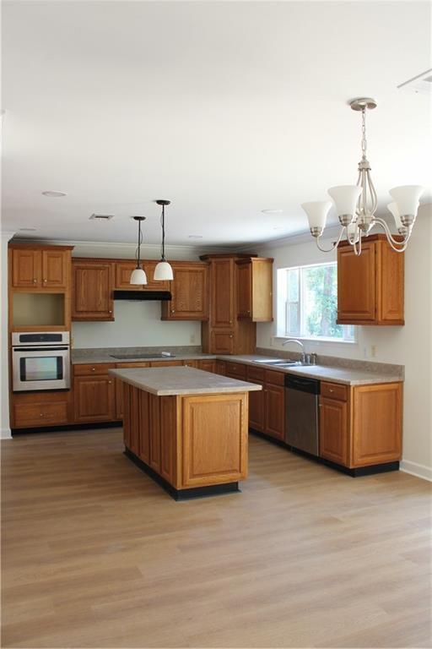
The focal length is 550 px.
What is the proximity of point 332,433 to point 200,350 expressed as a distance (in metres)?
3.39

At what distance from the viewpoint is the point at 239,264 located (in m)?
7.57

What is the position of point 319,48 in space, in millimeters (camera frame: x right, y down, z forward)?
(374, -996, 1979)

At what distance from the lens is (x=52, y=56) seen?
204 centimetres

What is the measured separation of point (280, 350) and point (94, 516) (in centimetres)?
379

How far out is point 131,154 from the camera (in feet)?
10.9

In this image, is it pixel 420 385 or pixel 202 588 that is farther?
pixel 420 385

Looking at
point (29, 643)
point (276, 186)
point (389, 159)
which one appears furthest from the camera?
point (276, 186)

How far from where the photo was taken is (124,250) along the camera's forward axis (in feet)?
25.1

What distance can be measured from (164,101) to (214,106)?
0.24m

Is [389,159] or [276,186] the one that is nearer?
[389,159]

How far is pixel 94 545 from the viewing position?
3471 mm

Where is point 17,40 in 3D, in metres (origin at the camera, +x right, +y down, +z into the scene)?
(-0.70, -1.00, 1.92)

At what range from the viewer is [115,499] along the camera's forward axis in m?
4.34

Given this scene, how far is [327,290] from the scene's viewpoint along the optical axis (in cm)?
642

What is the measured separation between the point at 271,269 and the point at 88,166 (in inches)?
162

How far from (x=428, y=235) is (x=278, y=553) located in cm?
302

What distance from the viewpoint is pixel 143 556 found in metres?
3.31

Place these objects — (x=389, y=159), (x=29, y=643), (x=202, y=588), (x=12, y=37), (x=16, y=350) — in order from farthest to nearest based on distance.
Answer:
(x=16, y=350), (x=389, y=159), (x=202, y=588), (x=29, y=643), (x=12, y=37)

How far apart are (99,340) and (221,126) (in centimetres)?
515

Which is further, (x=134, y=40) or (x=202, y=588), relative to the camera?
(x=202, y=588)

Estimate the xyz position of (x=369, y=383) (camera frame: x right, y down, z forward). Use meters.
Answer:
(1.37, 0.53, 4.91)

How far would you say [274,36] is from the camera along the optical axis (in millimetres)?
1893
